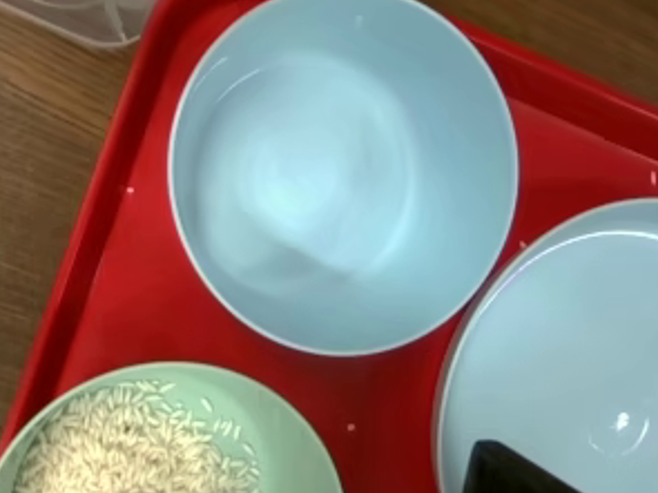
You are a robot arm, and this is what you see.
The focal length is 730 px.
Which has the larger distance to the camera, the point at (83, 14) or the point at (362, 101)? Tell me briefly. The point at (362, 101) is further away.
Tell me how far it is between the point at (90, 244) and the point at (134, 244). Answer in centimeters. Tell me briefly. Approximately 1.9 centimetres.
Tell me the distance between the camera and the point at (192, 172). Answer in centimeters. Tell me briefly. Maybe 26.1 centimetres.
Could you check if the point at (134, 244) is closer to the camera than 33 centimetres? yep
